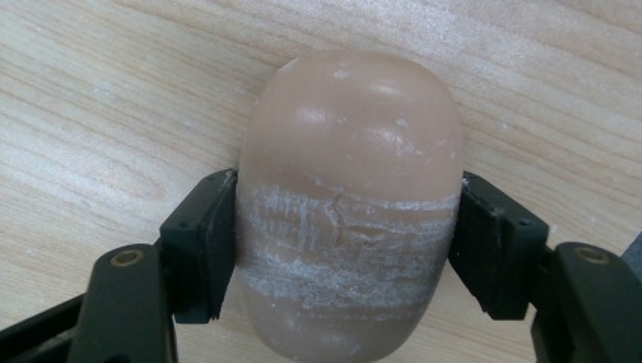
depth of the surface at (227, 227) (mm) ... 78
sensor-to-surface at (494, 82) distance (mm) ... 92
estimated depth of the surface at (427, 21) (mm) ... 87
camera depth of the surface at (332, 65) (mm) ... 71
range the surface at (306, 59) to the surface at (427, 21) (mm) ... 36
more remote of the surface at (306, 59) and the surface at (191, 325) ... surface at (191, 325)
